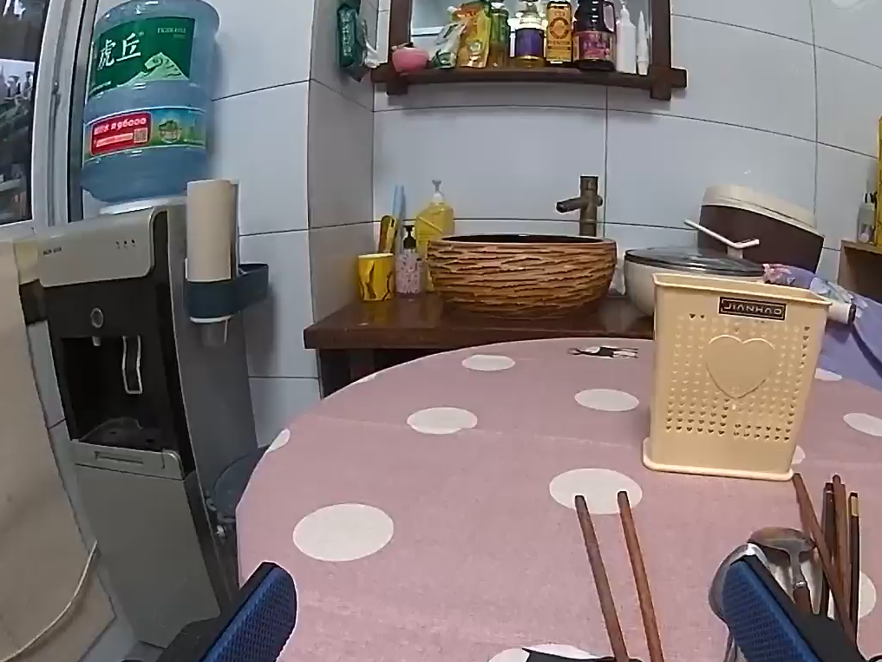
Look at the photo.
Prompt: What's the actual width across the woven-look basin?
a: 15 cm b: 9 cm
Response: a

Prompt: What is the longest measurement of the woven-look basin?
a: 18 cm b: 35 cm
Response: b

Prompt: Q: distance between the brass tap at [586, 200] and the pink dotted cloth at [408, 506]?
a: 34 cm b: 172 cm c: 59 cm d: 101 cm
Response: d

